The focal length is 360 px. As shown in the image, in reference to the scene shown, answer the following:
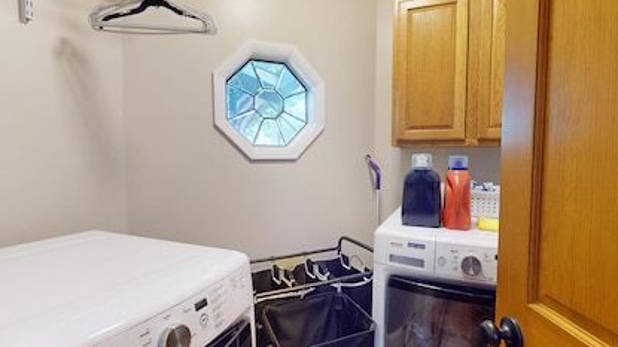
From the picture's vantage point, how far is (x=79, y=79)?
4.42 feet

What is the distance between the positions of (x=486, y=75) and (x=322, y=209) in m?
1.07

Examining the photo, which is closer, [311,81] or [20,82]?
[20,82]

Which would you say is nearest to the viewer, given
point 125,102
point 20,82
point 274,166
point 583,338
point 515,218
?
point 583,338

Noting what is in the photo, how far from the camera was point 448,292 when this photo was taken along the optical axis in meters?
1.24

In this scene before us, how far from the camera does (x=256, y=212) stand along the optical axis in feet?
6.17

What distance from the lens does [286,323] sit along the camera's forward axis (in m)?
1.50

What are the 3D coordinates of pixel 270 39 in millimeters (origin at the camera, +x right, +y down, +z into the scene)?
(-196, -697, 1895)

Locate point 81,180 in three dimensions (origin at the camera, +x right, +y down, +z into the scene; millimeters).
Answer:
(-835, 28, 1357)

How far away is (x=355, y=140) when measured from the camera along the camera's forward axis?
2150 mm

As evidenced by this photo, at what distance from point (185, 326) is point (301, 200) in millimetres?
1368

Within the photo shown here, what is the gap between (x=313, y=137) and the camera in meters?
2.01

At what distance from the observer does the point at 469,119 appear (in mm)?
1639

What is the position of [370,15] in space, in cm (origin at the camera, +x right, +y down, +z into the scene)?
(37, -95, 216)

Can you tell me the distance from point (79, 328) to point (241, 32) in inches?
62.7

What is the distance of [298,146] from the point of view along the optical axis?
1974 millimetres

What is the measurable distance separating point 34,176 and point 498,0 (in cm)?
191

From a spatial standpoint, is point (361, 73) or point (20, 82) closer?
point (20, 82)

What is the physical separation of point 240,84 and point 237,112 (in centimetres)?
15

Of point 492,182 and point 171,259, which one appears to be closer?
point 171,259

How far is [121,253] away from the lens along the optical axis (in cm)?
92

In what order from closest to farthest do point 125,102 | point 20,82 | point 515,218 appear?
1. point 515,218
2. point 20,82
3. point 125,102

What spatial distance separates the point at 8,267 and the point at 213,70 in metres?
1.18
